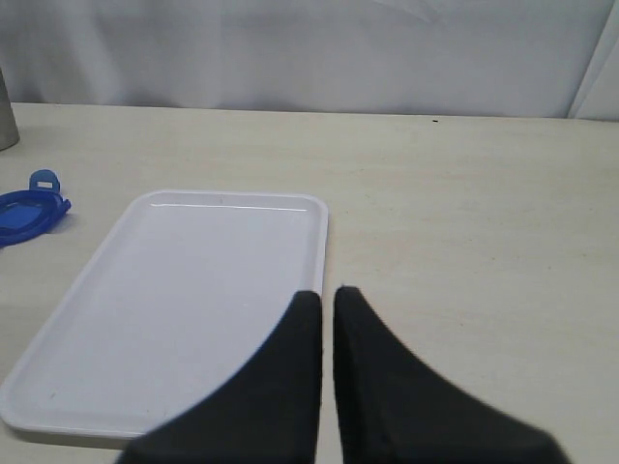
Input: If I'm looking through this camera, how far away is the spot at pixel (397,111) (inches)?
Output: Around 27.8 in.
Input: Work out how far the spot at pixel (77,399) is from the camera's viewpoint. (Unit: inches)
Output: Around 12.5 in.
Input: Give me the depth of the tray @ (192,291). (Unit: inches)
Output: Around 15.7 in.
